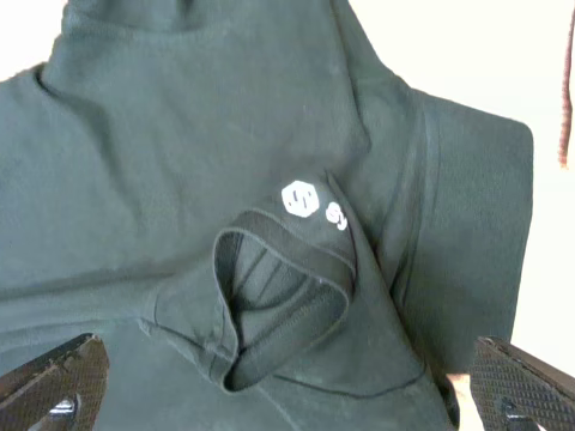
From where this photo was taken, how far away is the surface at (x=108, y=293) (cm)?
Maybe 28.1 centimetres.

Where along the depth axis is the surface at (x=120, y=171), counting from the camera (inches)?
Roughly 11.5 inches from the viewpoint.

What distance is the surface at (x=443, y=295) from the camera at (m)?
The depth is 0.236 metres.

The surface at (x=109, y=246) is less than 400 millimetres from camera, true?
yes

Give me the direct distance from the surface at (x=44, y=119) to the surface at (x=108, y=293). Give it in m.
I'd say 0.151 metres.

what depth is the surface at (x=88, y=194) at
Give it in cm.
29.6 centimetres or so.

